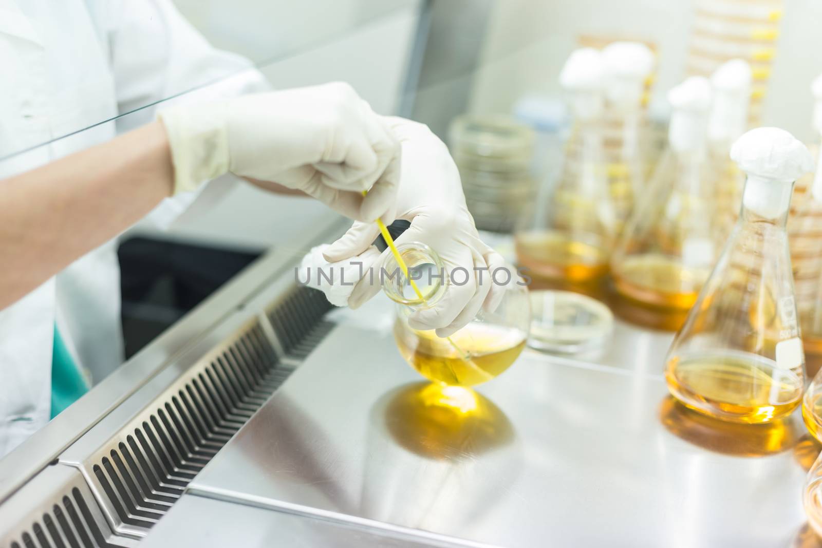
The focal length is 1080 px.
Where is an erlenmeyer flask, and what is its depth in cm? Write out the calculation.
Pixel: (749, 300)
Edges: (727, 418), (776, 130)
Span in pixels = √((776 − 727)² + (418 − 130)²) = 292 px
True span ≈ 21.2 cm
Depth = focal length × true span / span in pixels = 1080 × 21.2 / 292 = 78.4 cm
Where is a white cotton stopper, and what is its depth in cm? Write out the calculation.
Pixel: (770, 168)
Edges: (768, 218), (771, 127)
Span in pixels = √((771 − 768)² + (218 − 127)²) = 91 px
True span ≈ 5.9 cm
Depth = focal length × true span / span in pixels = 1080 × 5.9 / 91 = 70.0 cm
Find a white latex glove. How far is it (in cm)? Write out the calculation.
Pixel: (291, 145)
Edges: (166, 127), (398, 162)
Span in pixels = √((398 − 166)² + (162 − 127)²) = 235 px
True span ≈ 14.3 cm
Depth = focal length × true span / span in pixels = 1080 × 14.3 / 235 = 65.7 cm
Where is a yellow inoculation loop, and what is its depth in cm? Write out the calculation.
Pixel: (420, 294)
Edges: (362, 190), (489, 378)
Span in pixels = √((489 − 362)² + (378 − 190)²) = 227 px
True span ≈ 14.6 cm
Depth = focal length × true span / span in pixels = 1080 × 14.6 / 227 = 69.5 cm
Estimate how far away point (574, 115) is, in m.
0.998
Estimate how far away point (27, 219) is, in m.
0.618
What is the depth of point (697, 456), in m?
0.743
